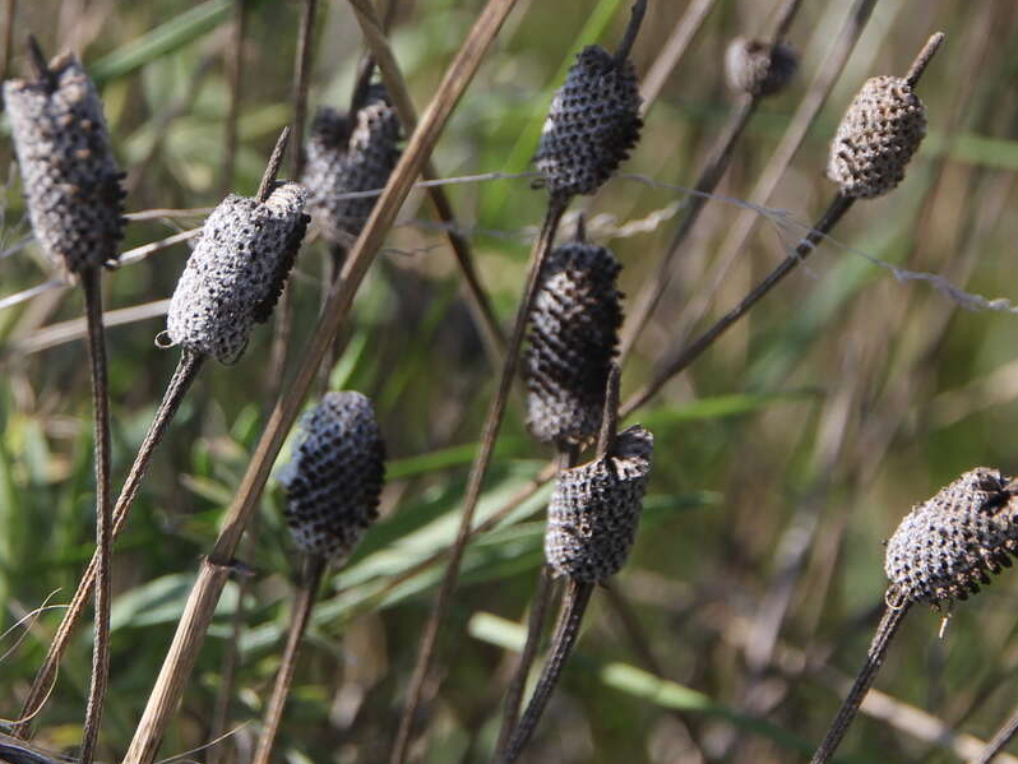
max dimension of the dark brown seed cone near <69, 165> = 21mm
the dark brown seed cone near <69, 165> width across = 10mm
